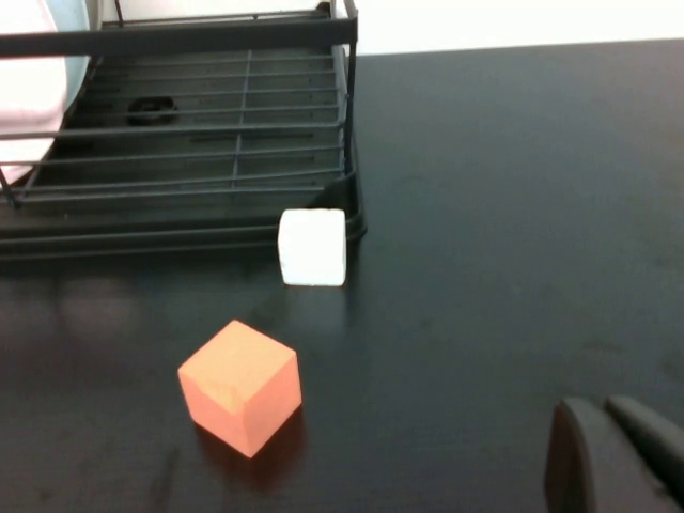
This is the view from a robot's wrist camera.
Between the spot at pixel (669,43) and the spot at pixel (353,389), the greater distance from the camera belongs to the spot at pixel (669,43).
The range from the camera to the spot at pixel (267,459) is 11.4 inches.
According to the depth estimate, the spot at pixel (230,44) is 13.3 inches from the camera.
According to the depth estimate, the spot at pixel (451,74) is 22.4 inches from the camera.
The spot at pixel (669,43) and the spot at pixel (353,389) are 19.7 inches apart.
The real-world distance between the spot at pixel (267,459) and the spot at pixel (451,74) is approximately 15.7 inches.
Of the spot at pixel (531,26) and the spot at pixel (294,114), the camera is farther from the spot at pixel (531,26).
